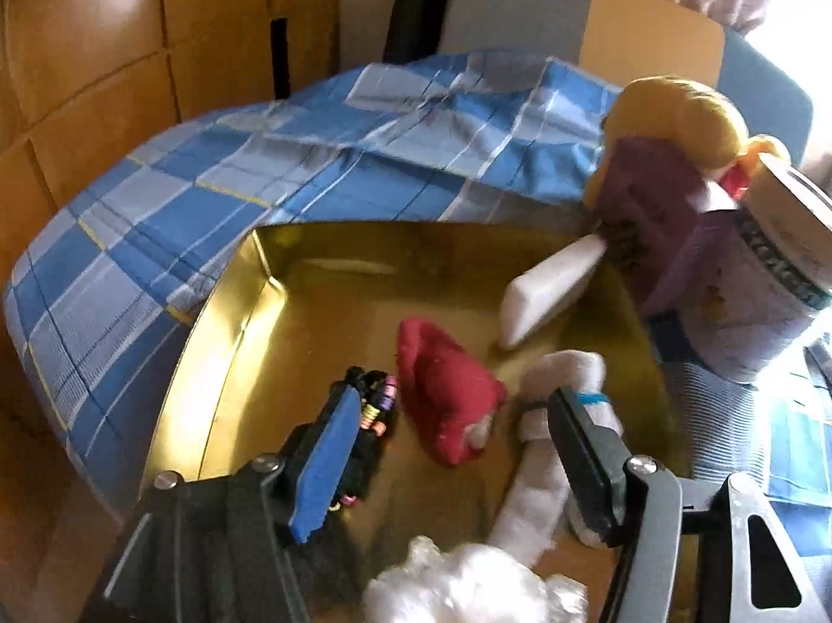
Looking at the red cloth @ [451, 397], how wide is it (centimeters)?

~7 cm

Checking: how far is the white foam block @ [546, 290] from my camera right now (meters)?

~0.21 m

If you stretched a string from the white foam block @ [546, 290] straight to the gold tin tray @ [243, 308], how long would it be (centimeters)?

~21 cm

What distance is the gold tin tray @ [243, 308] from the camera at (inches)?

~9 in

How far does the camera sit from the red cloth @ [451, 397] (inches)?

~7 in

